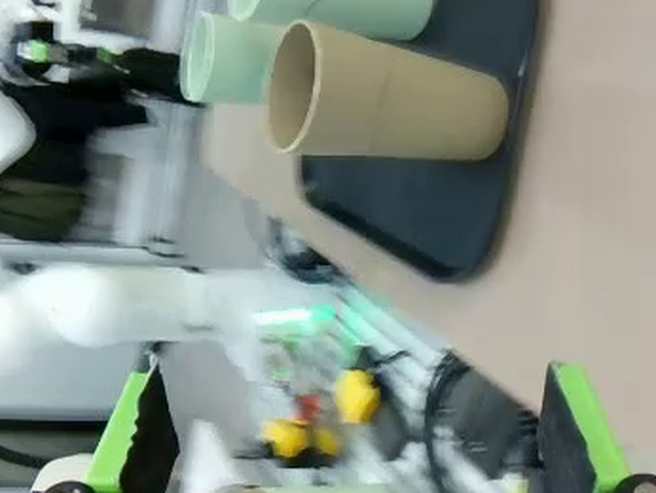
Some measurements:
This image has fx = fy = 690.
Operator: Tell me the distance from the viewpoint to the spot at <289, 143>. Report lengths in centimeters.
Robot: 44.3 cm
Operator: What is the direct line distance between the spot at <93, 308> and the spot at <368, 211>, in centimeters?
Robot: 42.7 cm
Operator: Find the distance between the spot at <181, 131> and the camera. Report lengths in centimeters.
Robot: 431.5 cm
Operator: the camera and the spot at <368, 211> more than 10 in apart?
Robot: yes
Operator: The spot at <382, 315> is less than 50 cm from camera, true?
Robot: no
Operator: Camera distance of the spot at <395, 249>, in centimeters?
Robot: 57.5 cm
